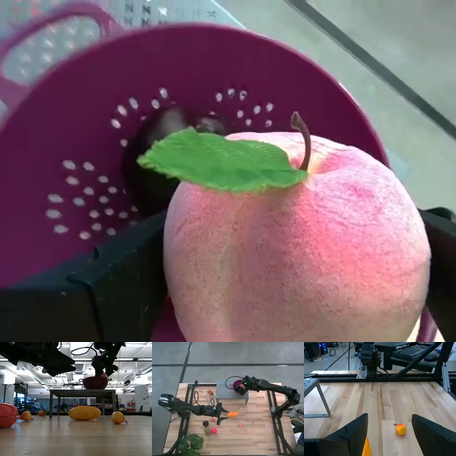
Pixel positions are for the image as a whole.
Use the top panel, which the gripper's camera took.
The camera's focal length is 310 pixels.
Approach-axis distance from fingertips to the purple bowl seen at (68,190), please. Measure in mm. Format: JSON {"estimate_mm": 14}
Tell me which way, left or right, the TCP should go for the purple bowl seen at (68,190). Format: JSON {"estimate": "left"}
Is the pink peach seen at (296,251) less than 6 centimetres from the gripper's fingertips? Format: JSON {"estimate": true}
